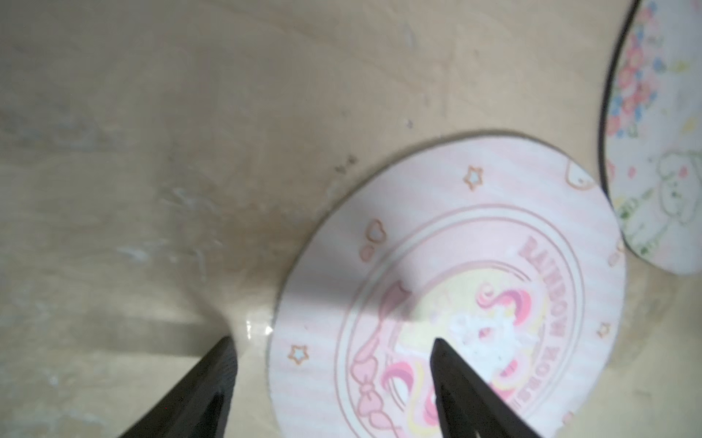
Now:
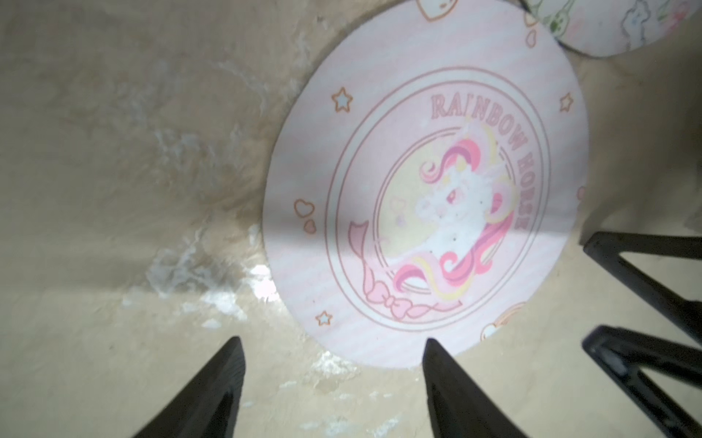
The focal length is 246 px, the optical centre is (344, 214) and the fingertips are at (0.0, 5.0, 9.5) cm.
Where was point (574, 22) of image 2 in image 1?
[662, 247]
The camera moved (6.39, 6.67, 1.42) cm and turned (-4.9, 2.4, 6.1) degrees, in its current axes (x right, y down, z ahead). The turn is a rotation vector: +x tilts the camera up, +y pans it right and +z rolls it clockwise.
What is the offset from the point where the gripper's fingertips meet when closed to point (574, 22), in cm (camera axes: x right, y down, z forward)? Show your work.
Match in image 1: (662, 247)
Lens distortion: small, but non-square pixels can throw off triangulation
Depth by eye ≈ 10.9 cm
Right of the camera ≈ 10.3 cm
Down from the camera ≈ -8.0 cm
Offset = (right, down, depth) - fingertips = (10.3, -8.0, 10.9) - (0.0, 5.0, 9.5) = (10.3, -13.0, 1.4) cm
Between the fingers? no
